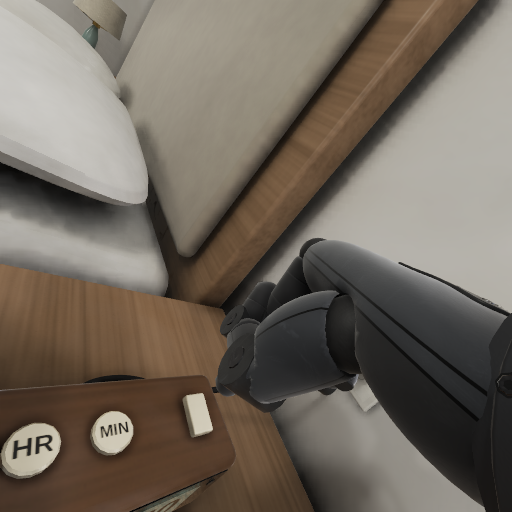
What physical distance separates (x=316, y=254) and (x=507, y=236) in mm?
234

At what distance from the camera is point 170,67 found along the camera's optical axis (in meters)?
0.764

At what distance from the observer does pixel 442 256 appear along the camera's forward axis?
0.272m

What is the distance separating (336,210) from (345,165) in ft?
0.223

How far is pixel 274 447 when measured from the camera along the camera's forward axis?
29.8 centimetres

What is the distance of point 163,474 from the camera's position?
0.153 meters

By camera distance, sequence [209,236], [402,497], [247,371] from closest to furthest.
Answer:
[247,371] < [402,497] < [209,236]

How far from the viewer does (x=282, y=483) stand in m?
0.270

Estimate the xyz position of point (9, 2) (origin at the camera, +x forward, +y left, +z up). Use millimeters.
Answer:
(735, 663, 682)

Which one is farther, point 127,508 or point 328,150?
point 328,150

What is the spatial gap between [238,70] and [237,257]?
333 millimetres

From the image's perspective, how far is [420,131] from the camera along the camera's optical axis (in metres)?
0.324

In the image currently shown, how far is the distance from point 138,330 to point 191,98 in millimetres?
507

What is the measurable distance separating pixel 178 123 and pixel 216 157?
0.231 m

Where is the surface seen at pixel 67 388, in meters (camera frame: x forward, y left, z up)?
(0.156, 0.107, -0.075)

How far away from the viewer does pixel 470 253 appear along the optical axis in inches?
10.12

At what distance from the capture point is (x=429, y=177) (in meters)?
0.302

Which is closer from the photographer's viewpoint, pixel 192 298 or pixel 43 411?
pixel 43 411

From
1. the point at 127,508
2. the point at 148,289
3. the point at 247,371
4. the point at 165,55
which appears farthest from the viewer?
the point at 165,55

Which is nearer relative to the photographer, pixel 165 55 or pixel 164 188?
pixel 164 188

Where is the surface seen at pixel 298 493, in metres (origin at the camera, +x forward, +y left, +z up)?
(0.273, -0.042, -0.237)

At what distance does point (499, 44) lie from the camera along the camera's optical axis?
29.3 centimetres

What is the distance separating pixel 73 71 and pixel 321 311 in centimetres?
59.6
